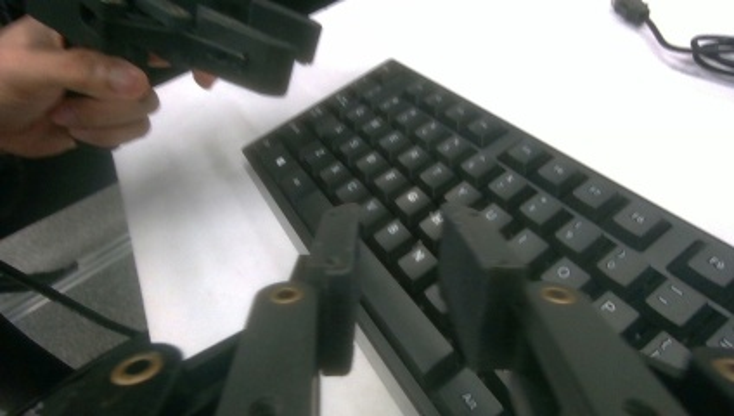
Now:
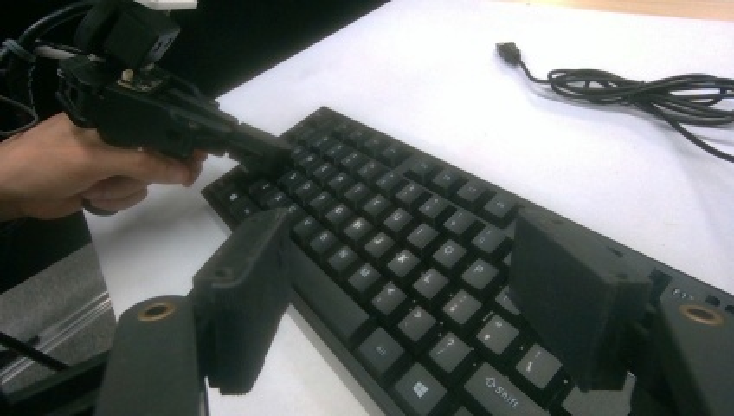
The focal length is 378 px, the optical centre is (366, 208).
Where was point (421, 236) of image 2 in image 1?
[525, 246]
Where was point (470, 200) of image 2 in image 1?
[592, 205]
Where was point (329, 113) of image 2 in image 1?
[399, 68]
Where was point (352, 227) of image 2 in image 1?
[430, 221]
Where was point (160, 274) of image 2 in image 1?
[191, 243]
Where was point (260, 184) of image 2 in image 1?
[313, 149]
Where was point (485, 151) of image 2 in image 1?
[598, 137]
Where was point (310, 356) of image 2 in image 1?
[367, 378]
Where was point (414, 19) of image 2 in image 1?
out of view
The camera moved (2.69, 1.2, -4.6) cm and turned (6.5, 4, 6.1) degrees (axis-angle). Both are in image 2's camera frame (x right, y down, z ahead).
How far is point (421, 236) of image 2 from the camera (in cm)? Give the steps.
Same point in image 1: (525, 246)
Lens distortion: small
Without the rotation = (525, 246) rotated by (-6.5, -4, -6.1) degrees = (502, 273)
Parallax in x = 502 − 421 = 81 px
Pixels from centre = 502 − 366 = 136 px
Depth = (focal length × move right − pixels from centre × move ahead) / parallax = (378 × 2.69 − 136 × (-4.6)) / 81 = (1016.82 − (-625.6)) / 81 = 1642.42 / 81 = 20.3 cm
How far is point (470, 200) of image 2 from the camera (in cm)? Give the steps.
Same point in image 1: (592, 205)
Lens distortion: small
Without the rotation = (592, 205) rotated by (-6.5, -4, -6.1) degrees = (559, 225)
Parallax in x = 559 − 470 = 89 px
Pixels from centre = 559 − 366 = 193 px
Depth = (focal length × move right − pixels from centre × move ahead) / parallax = (378 × 2.69 − 193 × (-4.6)) / 89 = (1016.82 − (-887.8)) / 89 = 1904.62 / 89 = 21.4 cm
